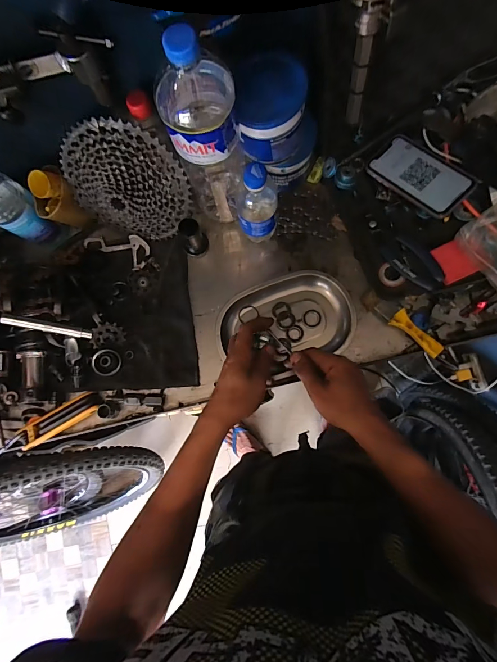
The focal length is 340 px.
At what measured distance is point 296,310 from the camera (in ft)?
1.903

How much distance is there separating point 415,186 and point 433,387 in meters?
0.696

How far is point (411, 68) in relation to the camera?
1.637 ft

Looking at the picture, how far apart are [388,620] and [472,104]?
641 millimetres

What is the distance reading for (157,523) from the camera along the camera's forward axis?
0.367 m

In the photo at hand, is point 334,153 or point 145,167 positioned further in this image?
point 334,153

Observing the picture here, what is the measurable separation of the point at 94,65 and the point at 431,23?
450 millimetres

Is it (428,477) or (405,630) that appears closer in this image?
(405,630)

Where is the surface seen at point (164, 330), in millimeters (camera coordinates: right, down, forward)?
(-143, 0, 575)

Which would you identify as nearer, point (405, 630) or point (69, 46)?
point (405, 630)

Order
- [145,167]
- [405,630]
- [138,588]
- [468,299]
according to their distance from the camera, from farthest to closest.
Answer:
[468,299] → [145,167] → [138,588] → [405,630]

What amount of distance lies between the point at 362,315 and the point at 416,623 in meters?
0.417

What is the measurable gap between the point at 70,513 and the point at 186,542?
1156mm

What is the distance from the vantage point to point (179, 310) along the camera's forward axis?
0.581 meters

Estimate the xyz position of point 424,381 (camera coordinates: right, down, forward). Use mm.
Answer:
(541, 155, 1036)

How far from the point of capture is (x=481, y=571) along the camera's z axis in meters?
0.316

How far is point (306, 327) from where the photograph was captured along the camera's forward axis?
0.565 metres

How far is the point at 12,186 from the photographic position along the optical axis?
1.674 feet

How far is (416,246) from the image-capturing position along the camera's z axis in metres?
0.512

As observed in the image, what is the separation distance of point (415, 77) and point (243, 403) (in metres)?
0.541

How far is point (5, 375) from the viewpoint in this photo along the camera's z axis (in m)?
0.540

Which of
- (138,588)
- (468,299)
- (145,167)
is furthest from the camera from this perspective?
(468,299)

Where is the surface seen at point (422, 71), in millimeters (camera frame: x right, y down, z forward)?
(257, -384, 498)
